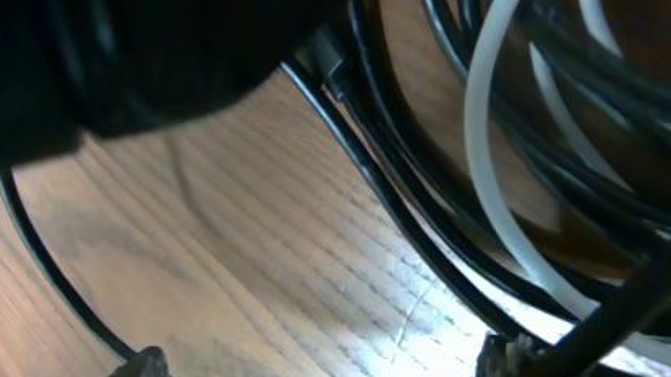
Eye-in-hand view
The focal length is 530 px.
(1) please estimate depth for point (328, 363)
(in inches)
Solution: 6.1 in
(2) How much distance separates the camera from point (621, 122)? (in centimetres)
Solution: 10.3 cm
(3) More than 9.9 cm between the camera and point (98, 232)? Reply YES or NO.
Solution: YES
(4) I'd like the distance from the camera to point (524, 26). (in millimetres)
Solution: 105 mm
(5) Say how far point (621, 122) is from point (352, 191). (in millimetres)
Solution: 64 mm
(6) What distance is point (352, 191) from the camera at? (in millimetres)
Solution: 141 mm
